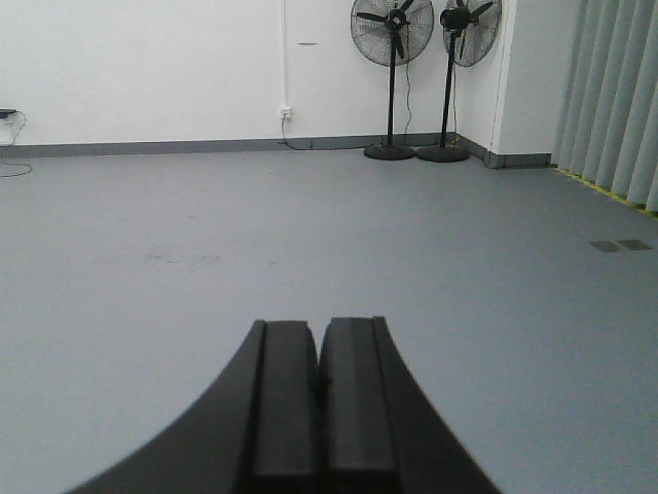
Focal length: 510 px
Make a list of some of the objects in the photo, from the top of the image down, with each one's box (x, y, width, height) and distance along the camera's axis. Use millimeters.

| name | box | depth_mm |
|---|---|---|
| black pedestal fan | [352, 0, 82, 161] | 3734 |
| black pedestal fan | [416, 0, 85, 163] | 3693 |
| white wall outlet | [281, 107, 11, 12] | 4005 |

